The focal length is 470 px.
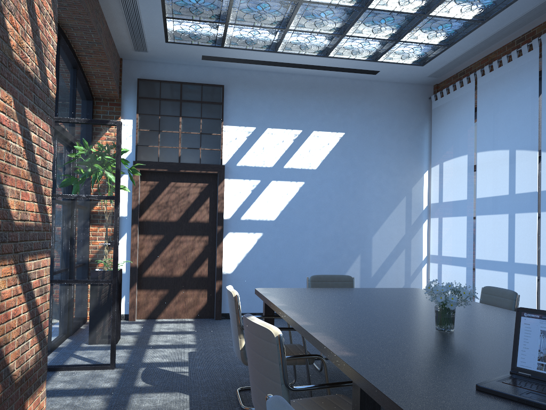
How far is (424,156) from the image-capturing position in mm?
8170

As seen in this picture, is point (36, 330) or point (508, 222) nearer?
point (36, 330)

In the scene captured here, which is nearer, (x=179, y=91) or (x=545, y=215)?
(x=545, y=215)

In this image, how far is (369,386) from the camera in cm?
180

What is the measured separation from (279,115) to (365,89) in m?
1.57

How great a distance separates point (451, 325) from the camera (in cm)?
281

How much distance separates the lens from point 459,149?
7.26 metres

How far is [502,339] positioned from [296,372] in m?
2.05

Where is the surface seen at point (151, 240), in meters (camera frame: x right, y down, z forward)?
(-1.89, 0.26, 7.37)

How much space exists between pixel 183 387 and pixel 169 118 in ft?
14.7

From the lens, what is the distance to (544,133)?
18.2 ft

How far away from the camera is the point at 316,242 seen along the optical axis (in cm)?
779

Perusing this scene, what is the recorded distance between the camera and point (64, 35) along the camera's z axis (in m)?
5.40

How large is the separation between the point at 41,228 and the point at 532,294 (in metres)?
5.35

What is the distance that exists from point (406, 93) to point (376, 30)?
2.26 m

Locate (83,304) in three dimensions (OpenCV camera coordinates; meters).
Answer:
(-1.86, 0.79, 4.65)

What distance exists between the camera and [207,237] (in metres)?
7.53

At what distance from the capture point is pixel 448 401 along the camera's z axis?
1610mm

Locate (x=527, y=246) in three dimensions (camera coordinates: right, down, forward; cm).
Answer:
(311, 27, 577)

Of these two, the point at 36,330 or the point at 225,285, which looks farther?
the point at 225,285

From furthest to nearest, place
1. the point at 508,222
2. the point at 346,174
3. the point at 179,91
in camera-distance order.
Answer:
the point at 346,174 → the point at 179,91 → the point at 508,222

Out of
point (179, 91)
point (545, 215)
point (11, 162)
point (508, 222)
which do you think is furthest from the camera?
point (179, 91)

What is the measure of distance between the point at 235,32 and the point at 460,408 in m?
5.75
